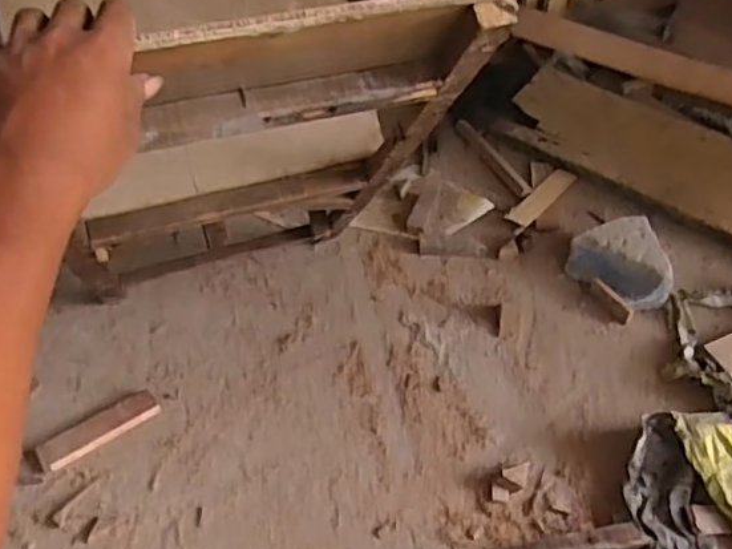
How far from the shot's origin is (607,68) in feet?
4.550

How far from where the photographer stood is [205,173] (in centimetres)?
74.4

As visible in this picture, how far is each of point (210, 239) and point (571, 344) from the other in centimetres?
51.5

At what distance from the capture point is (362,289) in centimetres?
110.8

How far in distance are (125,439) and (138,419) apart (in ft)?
0.096

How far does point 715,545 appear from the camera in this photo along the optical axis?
81.8cm

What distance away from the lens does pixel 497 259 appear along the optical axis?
3.715ft

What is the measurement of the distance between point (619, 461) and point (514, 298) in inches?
10.96

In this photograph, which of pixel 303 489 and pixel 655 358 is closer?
pixel 303 489

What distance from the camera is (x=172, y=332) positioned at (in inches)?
41.88

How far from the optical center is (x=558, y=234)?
114.6cm

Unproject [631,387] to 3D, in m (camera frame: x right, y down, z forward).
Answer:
(0.347, 0.147, 0.967)

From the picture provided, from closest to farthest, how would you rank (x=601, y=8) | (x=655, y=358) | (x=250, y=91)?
(x=250, y=91), (x=655, y=358), (x=601, y=8)

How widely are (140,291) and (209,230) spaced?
0.174 m

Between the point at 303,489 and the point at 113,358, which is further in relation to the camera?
the point at 113,358

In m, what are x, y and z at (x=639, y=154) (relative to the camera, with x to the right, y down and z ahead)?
(0.453, -0.198, 1.215)

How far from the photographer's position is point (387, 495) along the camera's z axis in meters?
0.887

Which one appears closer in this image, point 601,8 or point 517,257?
point 517,257

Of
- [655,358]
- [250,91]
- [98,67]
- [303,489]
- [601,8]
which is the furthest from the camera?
[601,8]

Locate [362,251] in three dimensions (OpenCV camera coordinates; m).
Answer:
(-0.006, -0.035, 1.161)

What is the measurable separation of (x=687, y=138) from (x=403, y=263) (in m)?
0.519

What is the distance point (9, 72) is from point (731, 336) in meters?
0.931

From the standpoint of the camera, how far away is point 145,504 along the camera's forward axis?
35.00 inches
